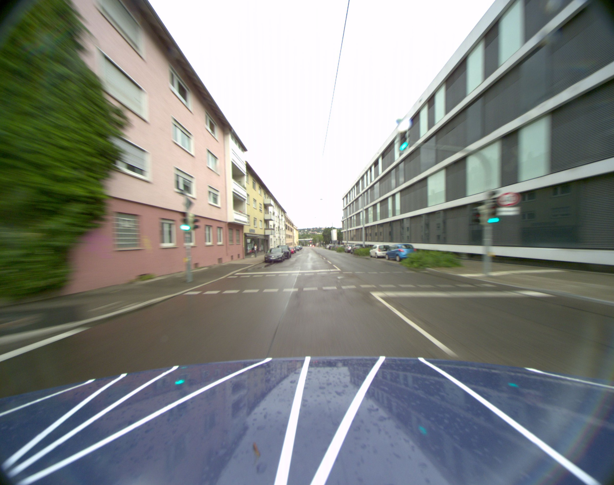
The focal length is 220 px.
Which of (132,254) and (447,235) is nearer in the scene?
(132,254)

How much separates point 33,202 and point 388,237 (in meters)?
33.9

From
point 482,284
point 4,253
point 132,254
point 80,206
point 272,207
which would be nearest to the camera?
point 4,253

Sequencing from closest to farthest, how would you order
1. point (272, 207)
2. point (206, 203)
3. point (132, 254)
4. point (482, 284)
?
point (482, 284)
point (132, 254)
point (206, 203)
point (272, 207)

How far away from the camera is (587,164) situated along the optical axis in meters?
9.34

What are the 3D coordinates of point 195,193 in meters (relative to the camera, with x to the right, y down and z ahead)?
(-7.41, -3.27, 14.78)

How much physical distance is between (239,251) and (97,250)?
16.2 metres

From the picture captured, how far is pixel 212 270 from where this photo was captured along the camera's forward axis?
1474 cm

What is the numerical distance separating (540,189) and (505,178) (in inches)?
105

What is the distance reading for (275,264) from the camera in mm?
21184

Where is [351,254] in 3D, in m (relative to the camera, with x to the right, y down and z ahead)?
(7.01, 1.95, 34.83)

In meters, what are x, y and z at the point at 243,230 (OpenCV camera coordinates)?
(-7.25, -1.39, 25.46)

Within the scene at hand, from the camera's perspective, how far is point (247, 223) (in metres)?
24.8

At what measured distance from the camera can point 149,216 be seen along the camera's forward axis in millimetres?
10560

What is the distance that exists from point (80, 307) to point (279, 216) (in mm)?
53888

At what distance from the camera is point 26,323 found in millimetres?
4759

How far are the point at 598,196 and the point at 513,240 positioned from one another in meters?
4.21

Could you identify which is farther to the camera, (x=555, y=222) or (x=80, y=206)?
(x=555, y=222)

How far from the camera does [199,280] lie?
11.0m

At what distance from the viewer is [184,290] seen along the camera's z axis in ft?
29.1

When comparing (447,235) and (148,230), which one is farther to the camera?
(447,235)

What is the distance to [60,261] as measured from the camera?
633cm

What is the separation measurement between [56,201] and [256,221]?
25.9 meters
